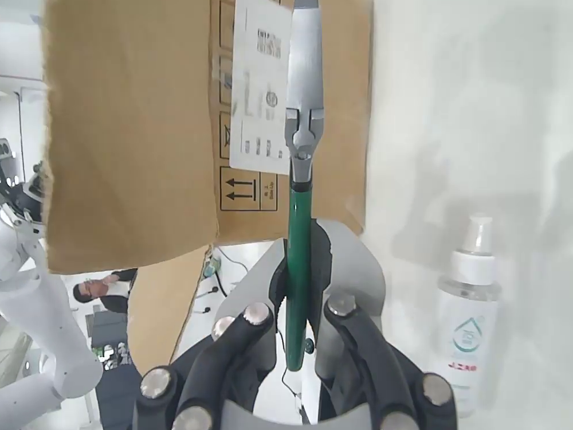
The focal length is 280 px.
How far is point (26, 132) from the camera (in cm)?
527.2
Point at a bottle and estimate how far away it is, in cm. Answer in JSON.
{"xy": [469, 293], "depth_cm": 17.3}
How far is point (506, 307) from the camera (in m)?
0.177
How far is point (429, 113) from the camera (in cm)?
21.6
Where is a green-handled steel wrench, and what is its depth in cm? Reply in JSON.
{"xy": [303, 110], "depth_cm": 9.0}
